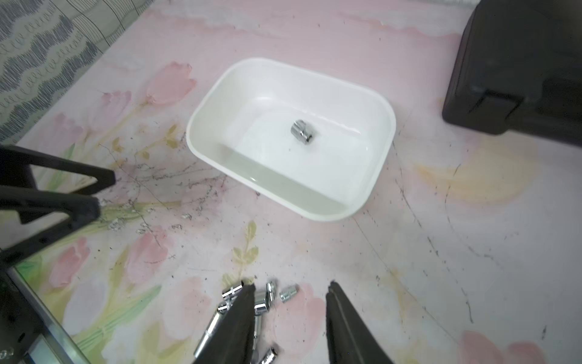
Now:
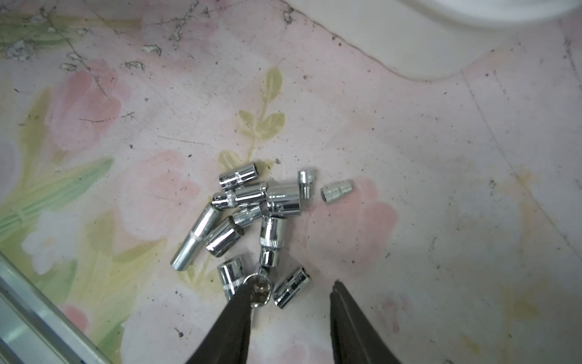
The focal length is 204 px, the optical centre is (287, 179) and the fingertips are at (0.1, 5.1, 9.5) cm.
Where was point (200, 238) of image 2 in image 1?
[211, 334]
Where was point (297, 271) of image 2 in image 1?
[268, 351]
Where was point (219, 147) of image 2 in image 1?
[222, 272]
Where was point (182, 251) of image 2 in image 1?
[200, 345]
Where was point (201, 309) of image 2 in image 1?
out of view
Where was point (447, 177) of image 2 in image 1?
[352, 276]
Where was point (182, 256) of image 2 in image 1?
[200, 348]
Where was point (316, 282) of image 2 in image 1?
[282, 358]
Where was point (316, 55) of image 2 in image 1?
[273, 211]
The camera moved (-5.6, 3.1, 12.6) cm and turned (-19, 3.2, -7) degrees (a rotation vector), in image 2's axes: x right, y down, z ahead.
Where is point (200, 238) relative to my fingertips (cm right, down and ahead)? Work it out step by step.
Match in image 1: (211, 334)
Lens distortion: small
Corrected for the turn = (211, 334) rotated by (19, -3.2, 7) degrees = (199, 239)
Parallax in x = 199 - 200 = -1 px, too small to triangulate
Estimated depth ≈ 13.7 cm
Right of the camera ≈ -5.8 cm
Down from the camera ≈ 3.7 cm
From the fingertips = (right, down, depth) - fingertips = (-5.8, 3.7, 13.7) - (0.1, 5.1, 9.5) = (-5.9, -1.4, 4.2) cm
Between the fingers? no
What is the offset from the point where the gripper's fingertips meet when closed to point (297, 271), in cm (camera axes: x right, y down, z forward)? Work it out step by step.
Match in image 1: (268, 351)
Lens distortion: small
Corrected for the turn = (268, 351) rotated by (19, -3.2, 7) degrees = (247, 255)
Parallax in x = 247 - 297 = -50 px
Pixels from centre = 247 - 287 = -40 px
Depth = (focal length × move right - pixels from centre × move ahead) / parallax = (204 × (-5.6) - (-40) × 12.6) / (-50) = (-1142.4 - (-504)) / (-50) = -638.4 / (-50) = 12.8 cm
Right of the camera ≈ 0.6 cm
Down from the camera ≈ 5.3 cm
From the fingertips = (right, down, depth) - fingertips = (0.6, 5.3, 12.8) - (0.1, 5.1, 9.5) = (0.5, 0.2, 3.3) cm
Between the fingers? no
